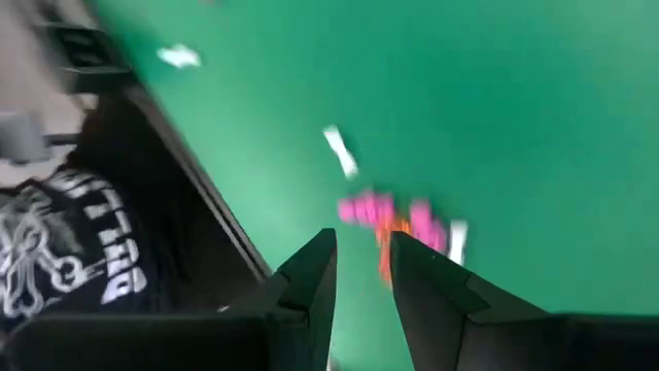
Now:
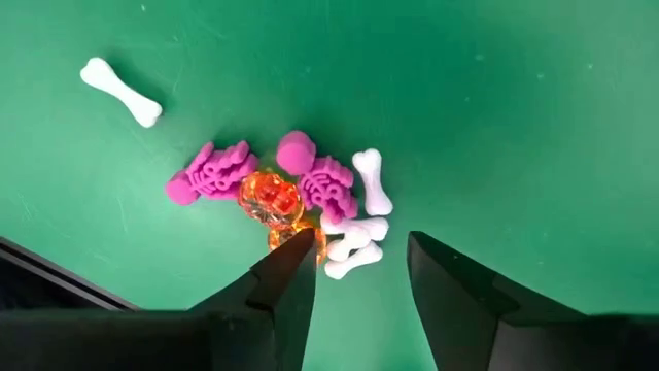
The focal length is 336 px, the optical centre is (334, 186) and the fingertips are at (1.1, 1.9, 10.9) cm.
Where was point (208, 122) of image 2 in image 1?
[377, 179]
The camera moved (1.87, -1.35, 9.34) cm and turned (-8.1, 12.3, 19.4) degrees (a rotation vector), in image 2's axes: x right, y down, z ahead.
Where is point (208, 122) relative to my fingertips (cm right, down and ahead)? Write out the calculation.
Same point in image 1: (377, 179)
Lens distortion: small
Corrected for the turn = (377, 179) rotated by (8.1, -12.3, -19.4) degrees = (293, 130)
Parallax in x = 293 - 208 = 85 px
Pixels from centre = 293 - 334 = -41 px
Depth = (focal length × move right - pixels from centre × move ahead) / parallax = (336 × 1.87 - (-41) × 9.34) / 85 = (628.32 - (-382.94)) / 85 = 1011.26 / 85 = 11.9 cm
Right of the camera = (x - centre x) × depth / focal length = (208 - 334) × 11.9 / 336 = -4.5 cm
Down from the camera = (y - centre y) × depth / focal length = (122 - 186) × 11.9 / 336 = -2.3 cm
From the fingertips = (right, down, depth) - fingertips = (-4.5, -2.3, 11.9) - (1.1, 1.9, 10.9) = (-5.6, -4.2, 1.0) cm
Between the fingers? no
